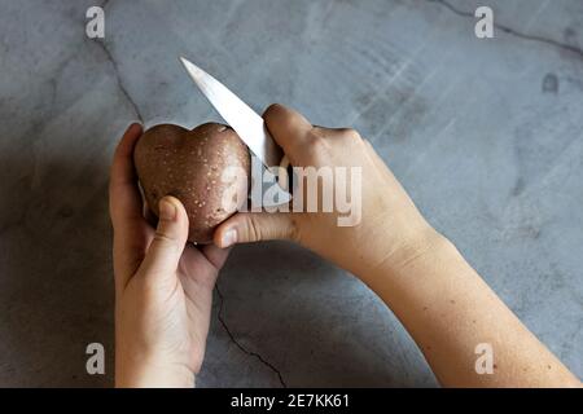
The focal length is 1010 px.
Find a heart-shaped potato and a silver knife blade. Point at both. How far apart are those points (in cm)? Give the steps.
Heart-shaped potato: pixel (192, 171), depth: about 64.2 cm
Silver knife blade: pixel (237, 115), depth: about 66.1 cm
Gap across the image: about 4.6 cm
Depth gap = 66.1 - 64.2 = 1.9 cm
Straight-line distance = sqrt(gap across the image^2 + depth gap^2) = sqrt(4.6^2 + 1.9^2) = 5.0 cm
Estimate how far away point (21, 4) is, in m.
0.757
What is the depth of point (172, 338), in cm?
64.6
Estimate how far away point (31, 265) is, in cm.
72.8
